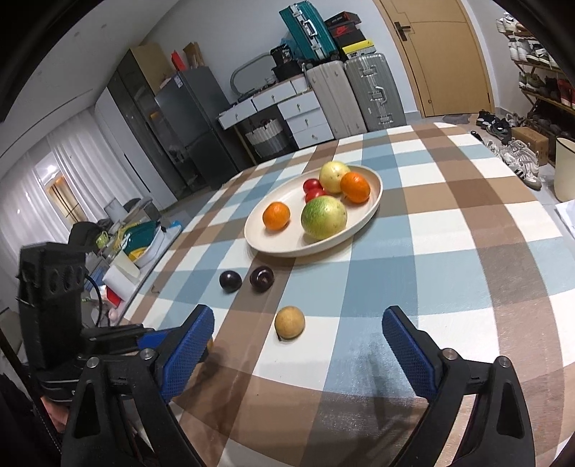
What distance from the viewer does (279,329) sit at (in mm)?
172

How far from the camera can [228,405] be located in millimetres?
150

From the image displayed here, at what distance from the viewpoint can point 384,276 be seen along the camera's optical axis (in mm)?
189

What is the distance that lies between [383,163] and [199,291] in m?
0.360

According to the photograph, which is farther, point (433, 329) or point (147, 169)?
point (147, 169)

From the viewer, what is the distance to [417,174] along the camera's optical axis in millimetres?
281

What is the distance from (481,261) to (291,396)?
197 millimetres

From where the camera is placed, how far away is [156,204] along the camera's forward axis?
2978 mm

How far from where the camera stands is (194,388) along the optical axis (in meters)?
0.172

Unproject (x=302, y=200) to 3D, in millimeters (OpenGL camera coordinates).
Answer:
(7, 77, -346)

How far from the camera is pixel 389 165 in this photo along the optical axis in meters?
0.332

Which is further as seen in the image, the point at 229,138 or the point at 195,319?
the point at 229,138

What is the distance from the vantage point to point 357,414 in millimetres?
114

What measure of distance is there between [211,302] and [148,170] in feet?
10.753

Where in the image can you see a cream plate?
[374,201]

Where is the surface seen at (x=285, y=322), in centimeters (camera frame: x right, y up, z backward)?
(-1.0, -5.9, -17.0)

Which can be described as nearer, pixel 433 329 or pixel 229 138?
pixel 433 329

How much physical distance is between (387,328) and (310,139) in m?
1.961
